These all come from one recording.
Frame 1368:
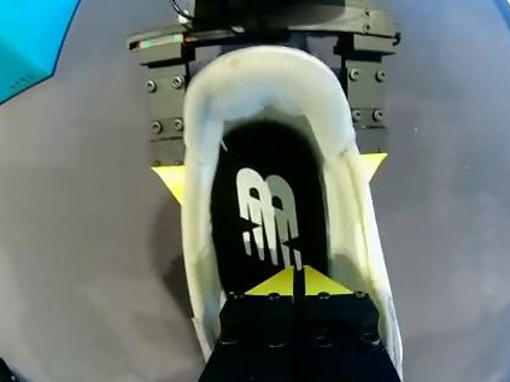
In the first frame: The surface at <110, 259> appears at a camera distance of 175 millimetres.
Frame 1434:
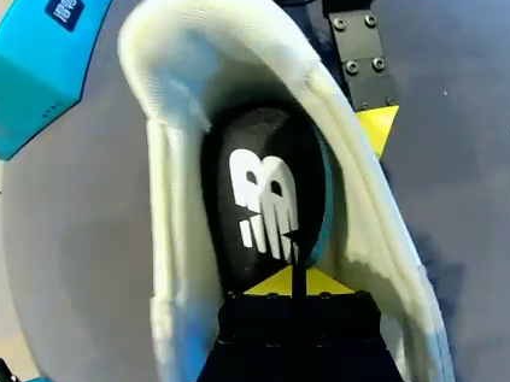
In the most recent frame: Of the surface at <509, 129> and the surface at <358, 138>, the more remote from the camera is the surface at <509, 129>.
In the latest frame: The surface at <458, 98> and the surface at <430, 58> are 37 millimetres apart.
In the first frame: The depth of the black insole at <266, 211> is 128 millimetres.
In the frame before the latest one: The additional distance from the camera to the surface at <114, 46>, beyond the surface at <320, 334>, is 112 millimetres.
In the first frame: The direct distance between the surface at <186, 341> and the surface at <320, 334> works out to 145 millimetres.
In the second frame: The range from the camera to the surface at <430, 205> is 128 millimetres.
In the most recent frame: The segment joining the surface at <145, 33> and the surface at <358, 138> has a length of 62 millimetres.
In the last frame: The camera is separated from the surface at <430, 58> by 133 millimetres.
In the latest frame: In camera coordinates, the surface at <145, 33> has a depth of 50 millimetres.
